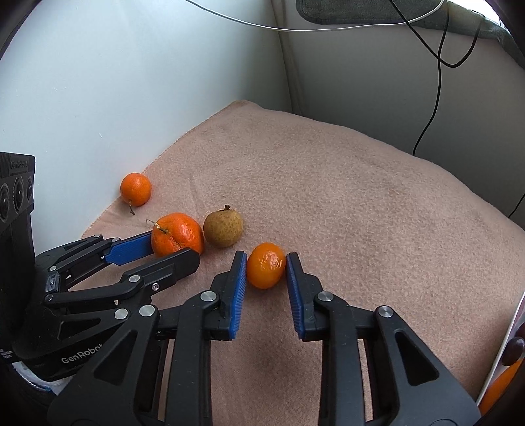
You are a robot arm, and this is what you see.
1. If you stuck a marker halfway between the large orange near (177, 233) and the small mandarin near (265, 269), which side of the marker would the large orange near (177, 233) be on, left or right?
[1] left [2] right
[1]
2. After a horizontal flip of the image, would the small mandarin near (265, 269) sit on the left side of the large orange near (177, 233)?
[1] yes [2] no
[1]
